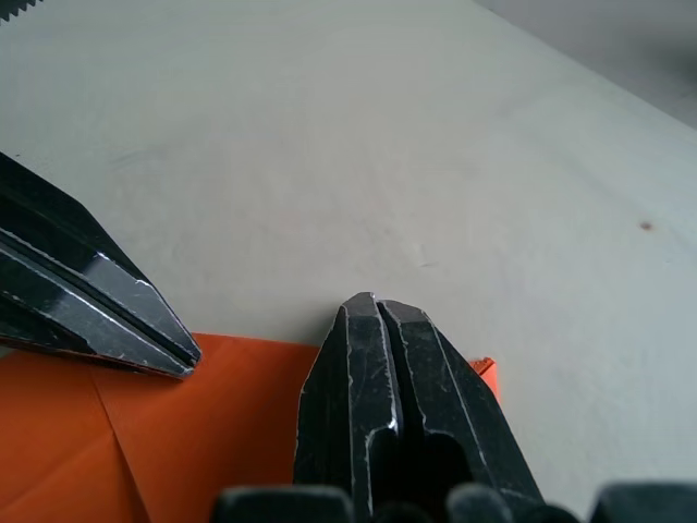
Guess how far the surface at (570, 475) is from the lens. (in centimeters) It's 8.7 centimeters away.
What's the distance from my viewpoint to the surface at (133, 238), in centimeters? Around 11.5 centimeters.
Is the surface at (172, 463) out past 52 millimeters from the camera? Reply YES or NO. YES.
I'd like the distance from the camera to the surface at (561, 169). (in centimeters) That's 14.8 centimeters.
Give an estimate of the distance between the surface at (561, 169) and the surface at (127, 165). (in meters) roughly 0.143 meters
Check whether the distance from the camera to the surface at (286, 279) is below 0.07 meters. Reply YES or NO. NO.
